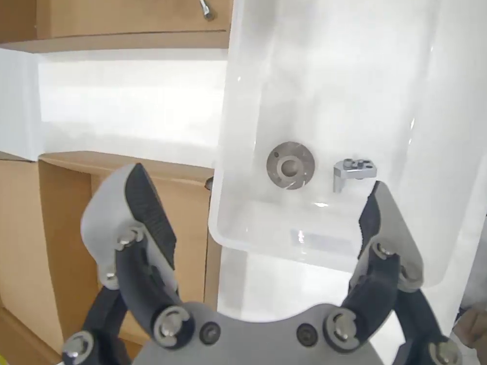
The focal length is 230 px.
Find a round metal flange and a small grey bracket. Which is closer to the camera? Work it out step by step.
Round metal flange: at (290, 164), depth ~ 26.7 cm
Small grey bracket: at (352, 172), depth ~ 23.8 cm
Depths: 23.8 < 26.7
Answer: small grey bracket
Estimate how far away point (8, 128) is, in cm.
33.7
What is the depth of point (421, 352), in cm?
6.2
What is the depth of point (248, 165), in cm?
27.8
